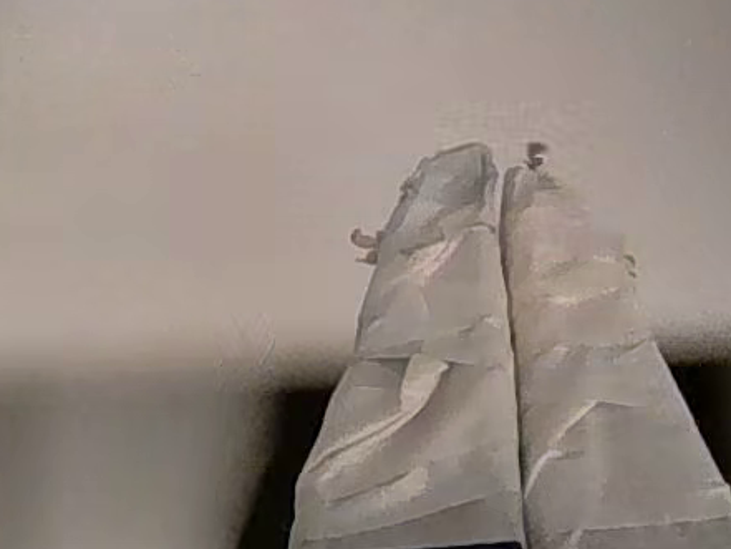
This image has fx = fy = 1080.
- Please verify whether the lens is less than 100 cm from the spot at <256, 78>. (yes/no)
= Yes.
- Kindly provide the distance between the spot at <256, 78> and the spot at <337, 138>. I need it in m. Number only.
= 0.061
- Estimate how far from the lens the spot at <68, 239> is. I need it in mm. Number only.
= 513
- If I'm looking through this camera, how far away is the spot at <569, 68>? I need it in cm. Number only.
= 64.4
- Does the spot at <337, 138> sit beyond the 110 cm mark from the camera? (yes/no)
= No.
